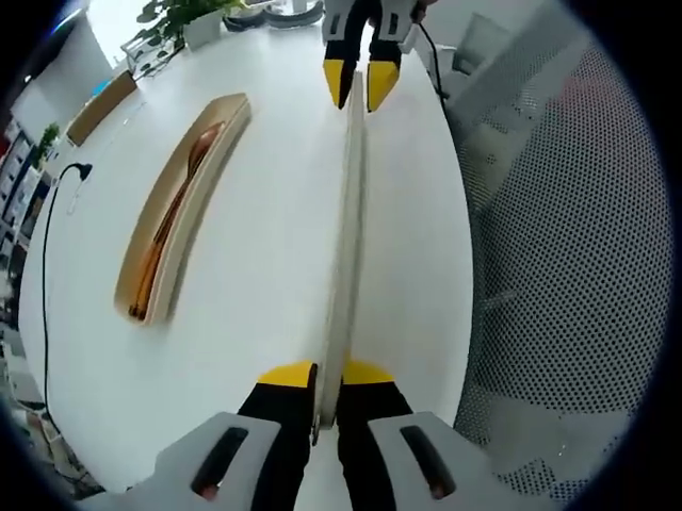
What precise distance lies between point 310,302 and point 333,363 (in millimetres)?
49

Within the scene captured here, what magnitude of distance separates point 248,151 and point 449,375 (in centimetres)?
23.1

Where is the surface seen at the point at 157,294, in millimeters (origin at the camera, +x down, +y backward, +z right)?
(26, -123, -125)

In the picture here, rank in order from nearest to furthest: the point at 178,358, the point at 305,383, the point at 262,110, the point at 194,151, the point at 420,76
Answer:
the point at 305,383 → the point at 178,358 → the point at 194,151 → the point at 262,110 → the point at 420,76

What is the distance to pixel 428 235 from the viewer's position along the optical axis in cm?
14.4

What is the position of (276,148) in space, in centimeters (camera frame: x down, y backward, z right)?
(-9.4, -17.3, -4.9)

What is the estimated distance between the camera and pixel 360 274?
0.135 metres

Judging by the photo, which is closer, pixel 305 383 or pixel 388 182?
pixel 305 383

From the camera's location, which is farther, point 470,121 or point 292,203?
point 470,121

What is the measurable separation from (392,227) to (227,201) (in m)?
0.124

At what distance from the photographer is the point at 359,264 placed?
0.135m

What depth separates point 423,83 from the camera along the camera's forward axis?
0.218 meters

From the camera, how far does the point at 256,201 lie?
15.6cm

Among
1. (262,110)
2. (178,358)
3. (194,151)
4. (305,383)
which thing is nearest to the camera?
(305,383)

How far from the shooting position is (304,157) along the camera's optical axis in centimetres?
16.9

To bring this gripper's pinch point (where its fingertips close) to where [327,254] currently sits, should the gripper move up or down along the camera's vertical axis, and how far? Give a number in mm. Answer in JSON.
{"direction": "up", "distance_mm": 52}

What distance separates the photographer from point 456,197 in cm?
15.4

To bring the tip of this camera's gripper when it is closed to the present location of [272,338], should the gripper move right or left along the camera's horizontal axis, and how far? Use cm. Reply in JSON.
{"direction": "left", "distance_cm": 3.4}

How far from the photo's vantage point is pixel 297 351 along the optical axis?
0.401 feet

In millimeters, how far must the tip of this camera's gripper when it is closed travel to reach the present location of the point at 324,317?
16

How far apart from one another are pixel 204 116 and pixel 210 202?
0.113 meters

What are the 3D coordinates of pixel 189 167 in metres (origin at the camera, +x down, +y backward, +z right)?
(-0.079, -0.156, -0.125)

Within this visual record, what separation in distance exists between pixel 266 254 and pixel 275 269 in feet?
0.039

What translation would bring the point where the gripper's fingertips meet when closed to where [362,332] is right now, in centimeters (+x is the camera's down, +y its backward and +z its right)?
(-0.7, -0.1, 2.0)

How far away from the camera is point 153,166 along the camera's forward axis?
0.182m

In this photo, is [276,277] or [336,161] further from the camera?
[336,161]

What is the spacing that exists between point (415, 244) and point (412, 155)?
3.24 inches
